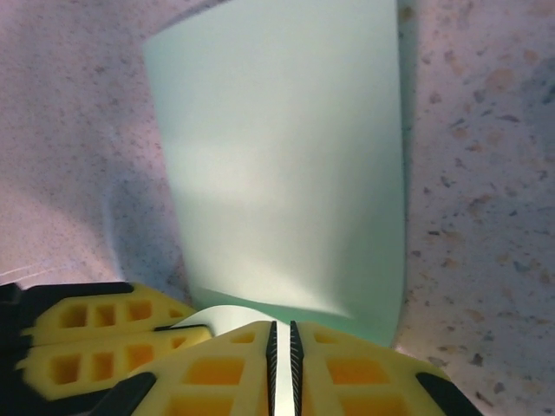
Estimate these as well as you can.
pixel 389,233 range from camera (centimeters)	8.6
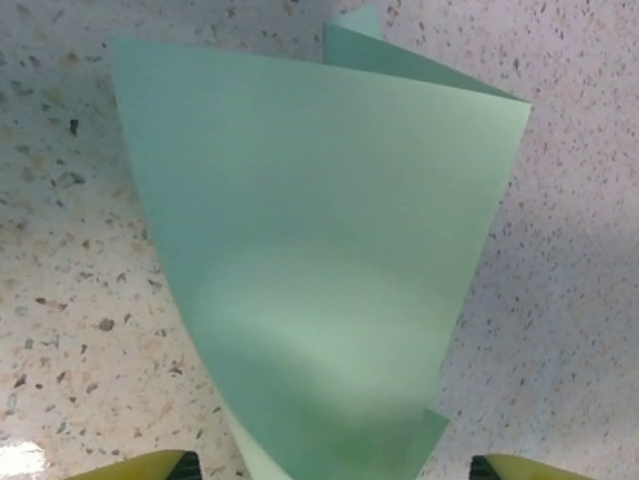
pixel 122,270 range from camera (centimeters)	15.0
